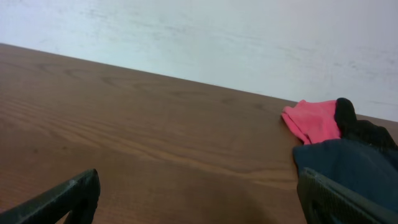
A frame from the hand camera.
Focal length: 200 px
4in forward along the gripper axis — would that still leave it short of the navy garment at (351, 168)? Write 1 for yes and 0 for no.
1
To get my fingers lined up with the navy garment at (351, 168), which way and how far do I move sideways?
Right: 24cm
